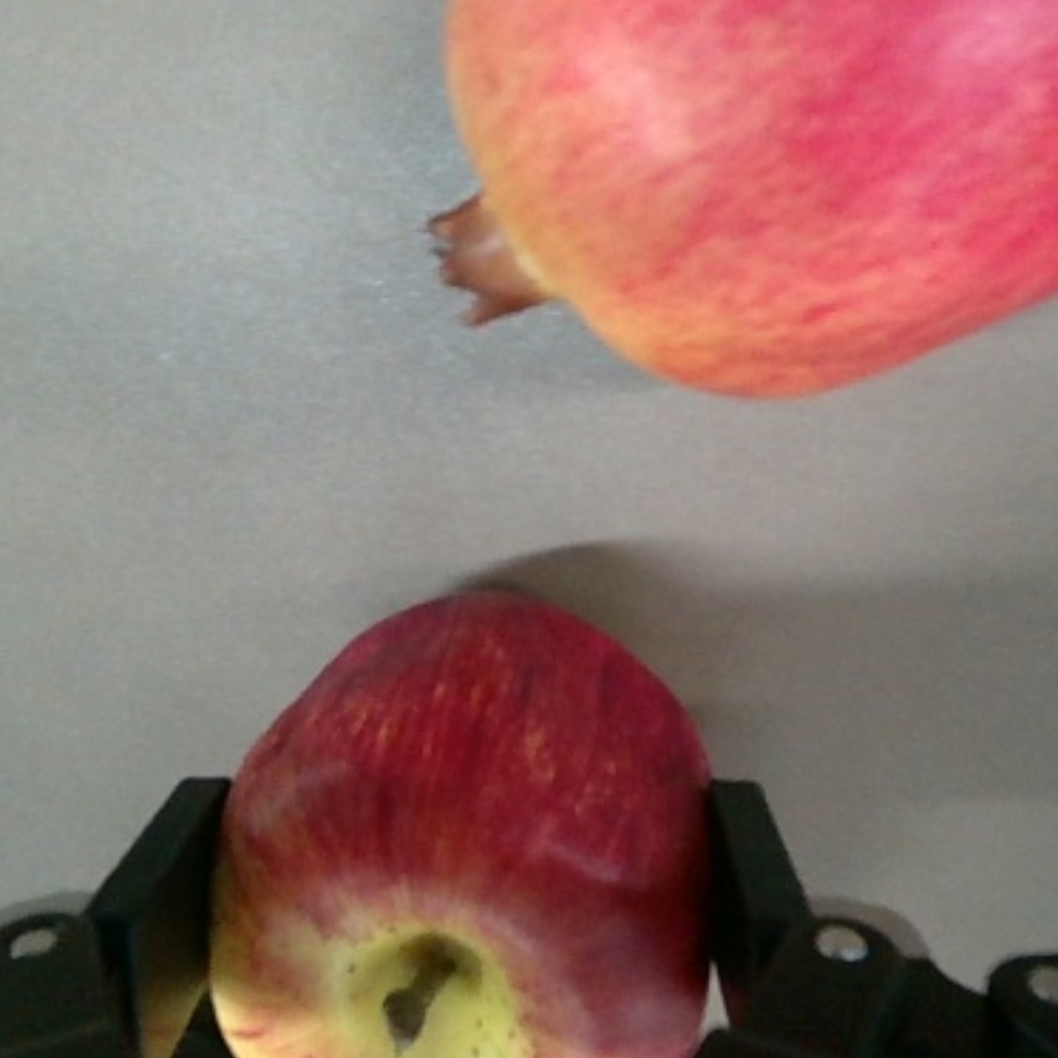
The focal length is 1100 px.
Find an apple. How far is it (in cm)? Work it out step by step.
Pixel: (460, 889)
Opposite edges: (222, 853), (707, 853)
Size in pixels = 707 - 222 = 485 px
True size ≈ 6.0 cm
Depth = focal length × true size / size in pixels = 1100 × 6.0 / 485 = 13.6 cm
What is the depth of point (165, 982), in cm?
12.8
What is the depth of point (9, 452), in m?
0.21
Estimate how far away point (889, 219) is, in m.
0.10
